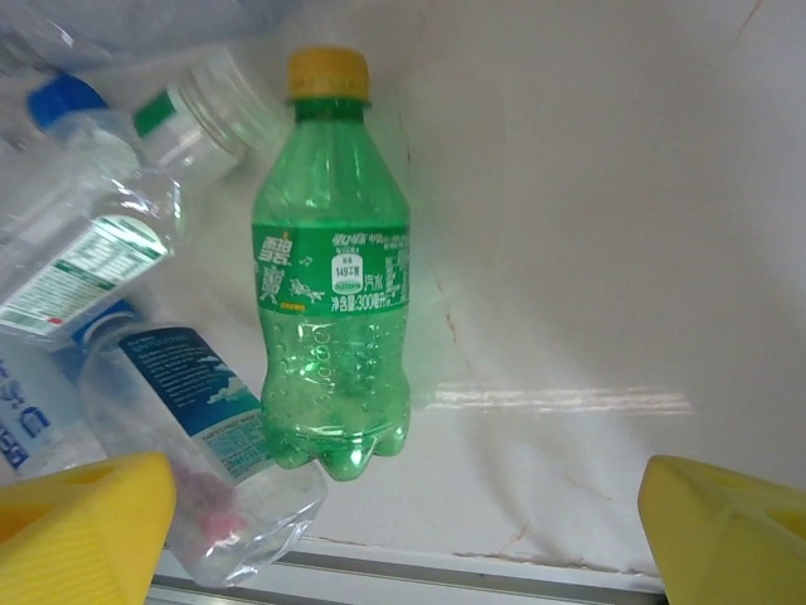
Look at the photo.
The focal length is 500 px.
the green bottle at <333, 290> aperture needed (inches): 2.2
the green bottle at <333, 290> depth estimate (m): 0.168
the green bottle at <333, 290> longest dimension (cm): 15.6
